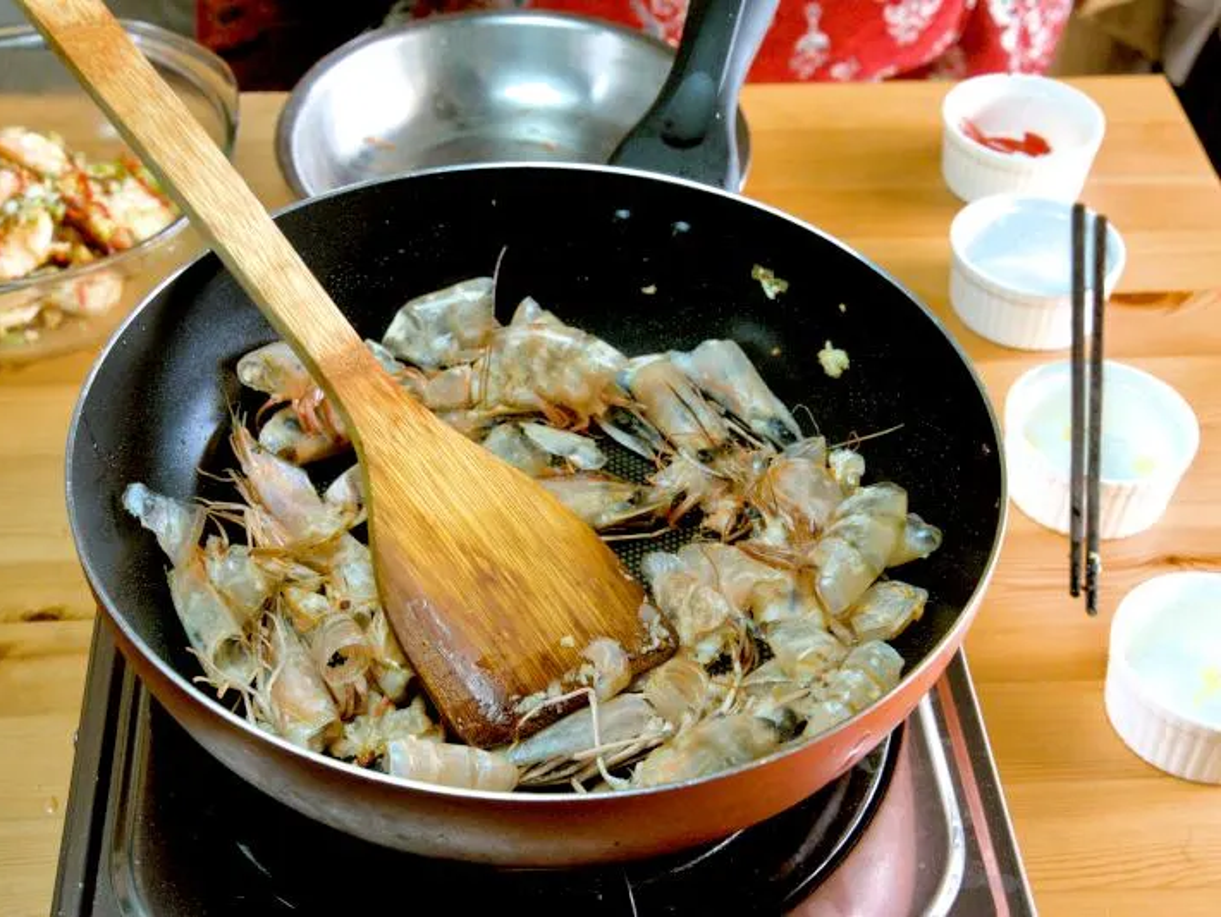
Operator: What distance is the pan rim at (539,795) from the camera at? Round it. Use a full sentence.
Robot: The pan rim at (539,795) sits 21 in from the camera.
Operator: What's the straight distance from the white ceramic dish at (1125,453) over to the stainless steel pot at (472,97)? Round it. Reply in plain English.
Robot: Straight-line distance, the white ceramic dish at (1125,453) to the stainless steel pot at (472,97): 13 in.
Operator: Quick sanity check: the white ceramic dish at (1125,453) more than 10 in out from the camera?
Robot: yes
Operator: Please compare the stainless steel pot and the shrimp shell at (582,730) and say which is nearer to the camera. Use a full sentence.
Robot: Comparing the stainless steel pot and the shrimp shell at (582,730), the smaller distance from the camera belongs to the shrimp shell.
